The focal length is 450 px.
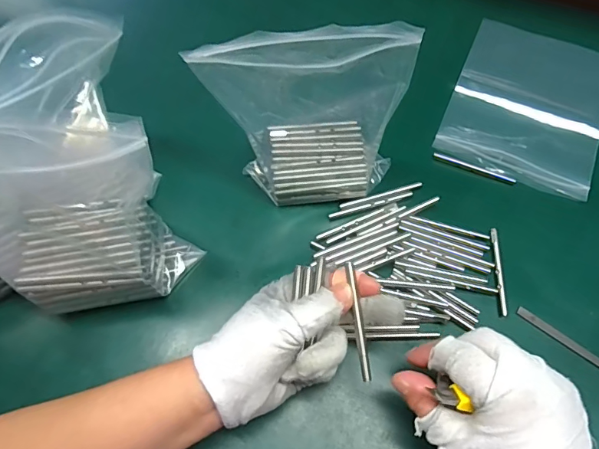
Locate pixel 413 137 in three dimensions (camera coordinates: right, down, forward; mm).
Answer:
(109, -82, 421)

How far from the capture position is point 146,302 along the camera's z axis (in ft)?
1.20

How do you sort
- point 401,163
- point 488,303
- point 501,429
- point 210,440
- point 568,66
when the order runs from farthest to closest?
point 568,66
point 401,163
point 488,303
point 210,440
point 501,429

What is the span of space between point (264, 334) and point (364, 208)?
16.8cm

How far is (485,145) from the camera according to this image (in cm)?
41.8

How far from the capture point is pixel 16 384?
341 millimetres

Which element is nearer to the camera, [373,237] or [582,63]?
[373,237]

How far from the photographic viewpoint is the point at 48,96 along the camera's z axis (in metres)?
0.30

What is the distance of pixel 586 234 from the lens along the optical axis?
0.38 meters

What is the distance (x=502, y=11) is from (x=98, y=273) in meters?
0.49

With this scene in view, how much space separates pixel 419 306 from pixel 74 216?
0.27 m

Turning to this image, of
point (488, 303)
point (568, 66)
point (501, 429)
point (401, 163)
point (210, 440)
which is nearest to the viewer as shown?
point (501, 429)

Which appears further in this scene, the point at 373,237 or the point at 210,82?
the point at 373,237

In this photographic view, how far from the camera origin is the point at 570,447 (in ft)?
0.73

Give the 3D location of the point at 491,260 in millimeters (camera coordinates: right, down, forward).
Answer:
(163, 31, 364)

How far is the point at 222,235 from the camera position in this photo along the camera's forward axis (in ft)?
1.29

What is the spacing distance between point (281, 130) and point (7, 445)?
0.952ft

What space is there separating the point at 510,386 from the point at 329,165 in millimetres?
227

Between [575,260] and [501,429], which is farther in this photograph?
[575,260]

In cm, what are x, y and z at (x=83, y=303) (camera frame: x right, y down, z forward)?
(-15.9, 6.0, 34.6)

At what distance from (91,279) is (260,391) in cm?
14.1

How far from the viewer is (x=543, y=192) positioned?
1.278 feet

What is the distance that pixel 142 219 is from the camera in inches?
13.42
